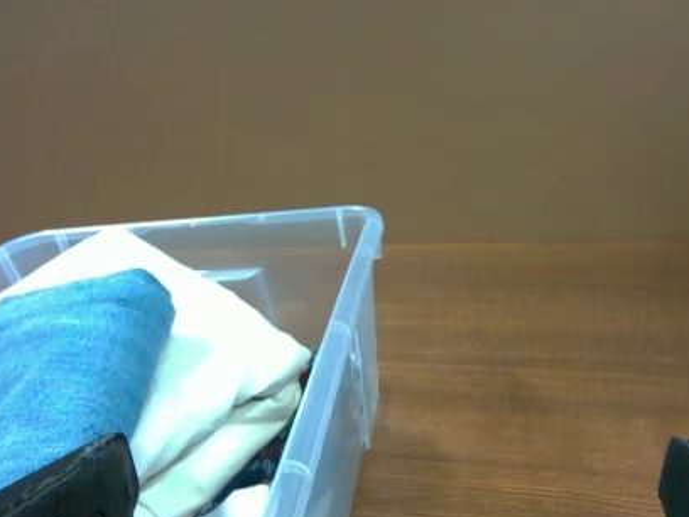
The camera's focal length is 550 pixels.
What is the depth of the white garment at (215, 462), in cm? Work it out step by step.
True size: about 2.2 cm
Edges: (197, 444), (230, 477)
Apparent size = sqrt((230 - 197)^2 + (477 - 444)^2) = 47 px
Depth = focal length * true size / apparent size = 550 * 2.2 / 47 = 25.7 cm
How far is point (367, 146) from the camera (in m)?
0.599
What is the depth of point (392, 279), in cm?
57.2
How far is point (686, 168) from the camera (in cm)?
55.7
